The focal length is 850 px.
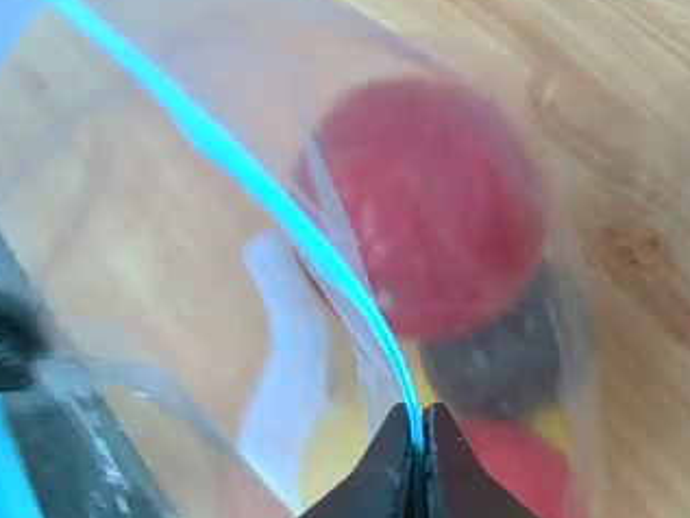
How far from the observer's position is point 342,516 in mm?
93

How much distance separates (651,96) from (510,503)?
319mm

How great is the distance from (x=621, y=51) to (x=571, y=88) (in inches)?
1.10

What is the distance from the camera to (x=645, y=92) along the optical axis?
375 millimetres

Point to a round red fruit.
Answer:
[427, 210]

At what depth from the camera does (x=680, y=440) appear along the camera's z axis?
1.115ft

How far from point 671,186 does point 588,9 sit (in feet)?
0.317

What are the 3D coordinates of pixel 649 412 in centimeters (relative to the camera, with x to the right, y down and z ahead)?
(13.1, 6.6, 34.8)

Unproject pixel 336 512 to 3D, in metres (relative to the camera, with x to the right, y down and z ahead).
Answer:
(-0.001, 0.029, 0.095)

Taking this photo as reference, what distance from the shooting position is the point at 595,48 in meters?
0.391

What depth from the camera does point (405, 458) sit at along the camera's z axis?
0.115m

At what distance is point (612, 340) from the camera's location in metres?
0.362

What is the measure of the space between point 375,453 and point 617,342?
27.0cm

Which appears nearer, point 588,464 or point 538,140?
point 588,464

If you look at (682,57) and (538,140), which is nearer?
(682,57)

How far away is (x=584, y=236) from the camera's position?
1.238 feet

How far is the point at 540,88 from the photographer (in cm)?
40.2
